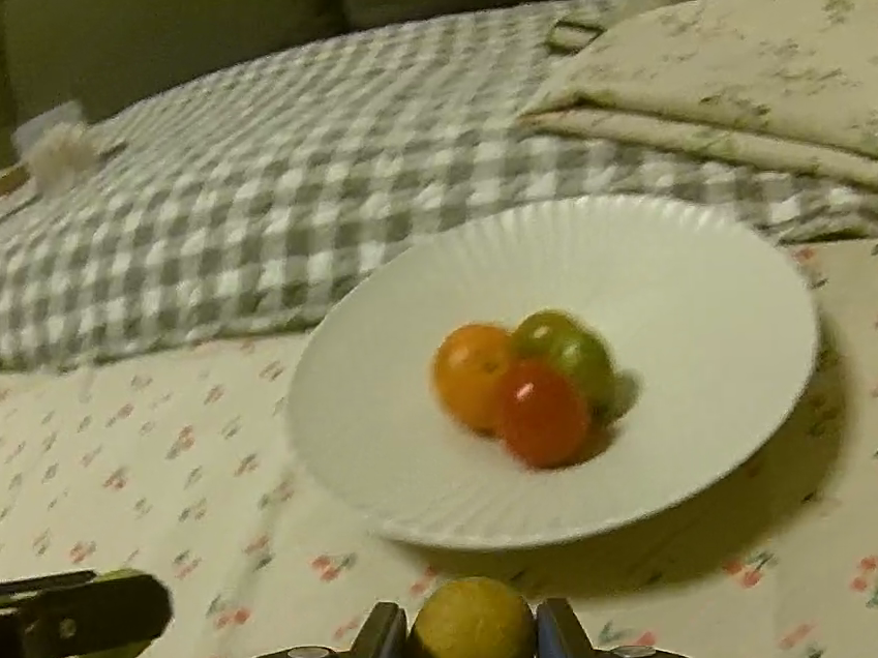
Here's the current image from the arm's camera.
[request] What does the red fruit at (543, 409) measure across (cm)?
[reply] Roughly 4 cm.
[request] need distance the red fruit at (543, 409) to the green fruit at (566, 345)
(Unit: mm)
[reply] approx 40 mm
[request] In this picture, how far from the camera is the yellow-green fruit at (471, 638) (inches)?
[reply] About 5 in from the camera.
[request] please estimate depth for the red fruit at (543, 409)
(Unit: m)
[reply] Close to 0.27 m.
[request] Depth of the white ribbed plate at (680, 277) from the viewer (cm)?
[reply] Somewhere near 33 cm.
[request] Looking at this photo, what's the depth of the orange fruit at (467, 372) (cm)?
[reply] That's 30 cm.
